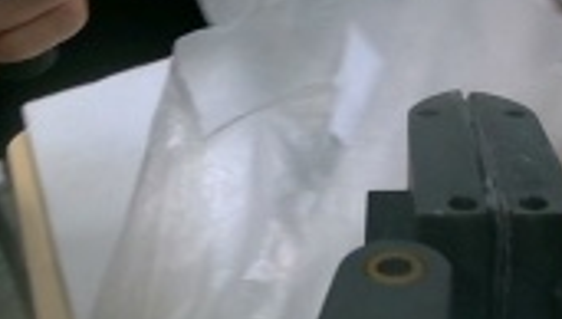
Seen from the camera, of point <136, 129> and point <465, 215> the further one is point <136, 129>.
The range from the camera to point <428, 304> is 6 cm.
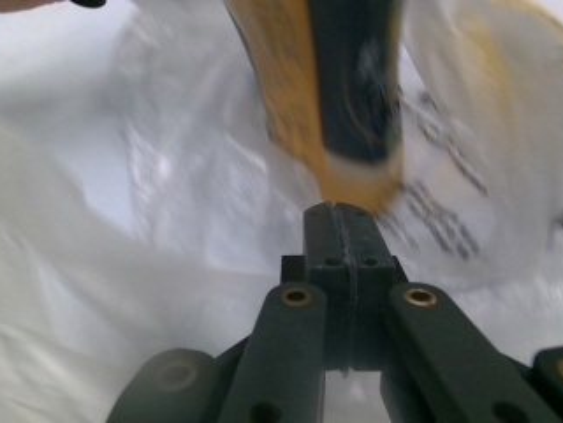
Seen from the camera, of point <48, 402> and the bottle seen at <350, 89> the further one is point <48, 402>.
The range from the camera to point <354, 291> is 8 cm.
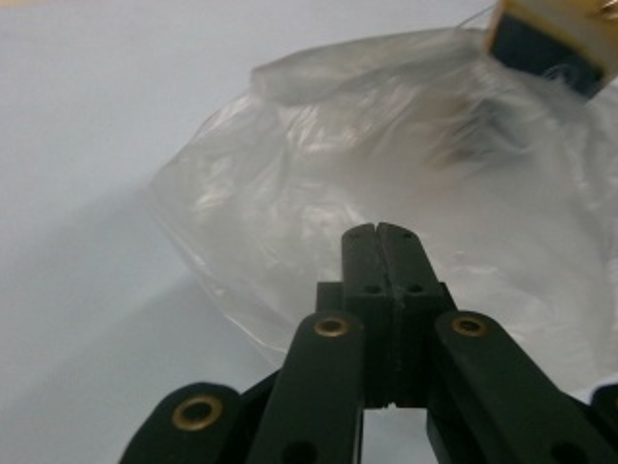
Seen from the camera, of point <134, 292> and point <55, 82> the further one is point <55, 82>.
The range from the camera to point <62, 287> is 18 cm.
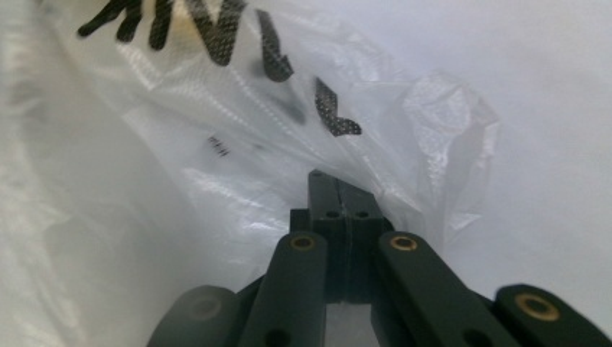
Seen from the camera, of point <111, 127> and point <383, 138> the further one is point <111, 127>.
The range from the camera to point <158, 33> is 14 cm.
